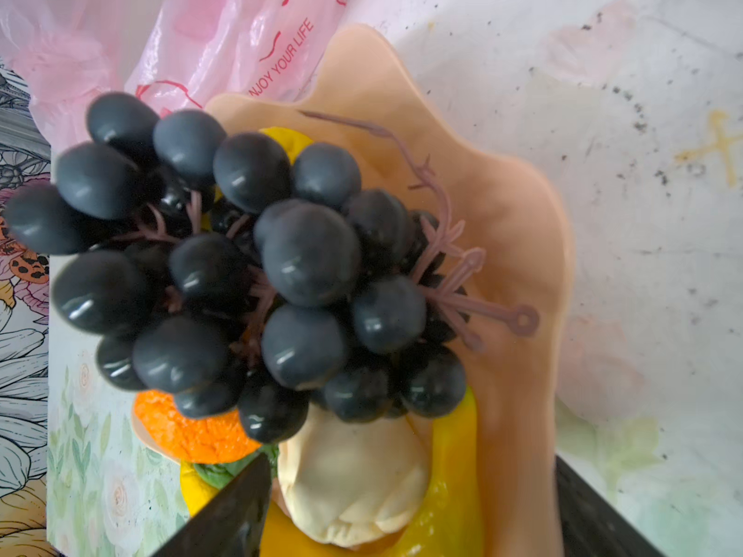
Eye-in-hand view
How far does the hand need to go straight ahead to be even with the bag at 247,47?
About 16.2 cm.
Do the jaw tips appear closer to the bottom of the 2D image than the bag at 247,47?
Yes.
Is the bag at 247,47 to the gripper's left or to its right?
Left for the bag at 247,47.
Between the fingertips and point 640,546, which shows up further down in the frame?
In the frame, point 640,546 appears further down.
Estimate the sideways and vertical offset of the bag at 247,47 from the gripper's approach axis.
Shift 9.5 cm left and 12.6 cm up.
